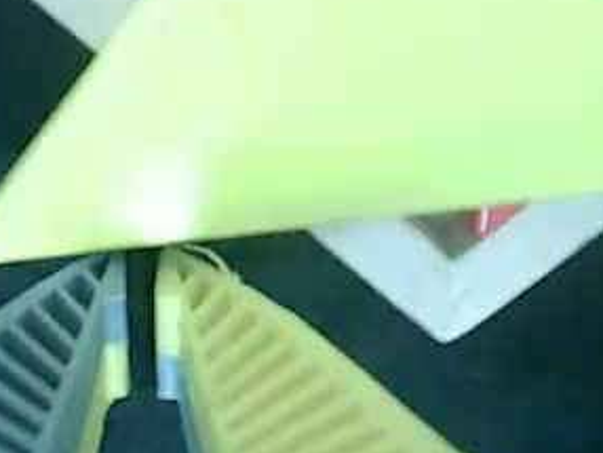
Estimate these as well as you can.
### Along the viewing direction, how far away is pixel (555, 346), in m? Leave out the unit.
0.142

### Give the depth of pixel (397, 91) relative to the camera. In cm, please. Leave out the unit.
10.4

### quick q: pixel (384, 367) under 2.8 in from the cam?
Nope.

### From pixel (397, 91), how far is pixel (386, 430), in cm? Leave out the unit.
3.5

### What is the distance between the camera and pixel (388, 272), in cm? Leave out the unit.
12.7

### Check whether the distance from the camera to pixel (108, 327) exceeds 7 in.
Nope.

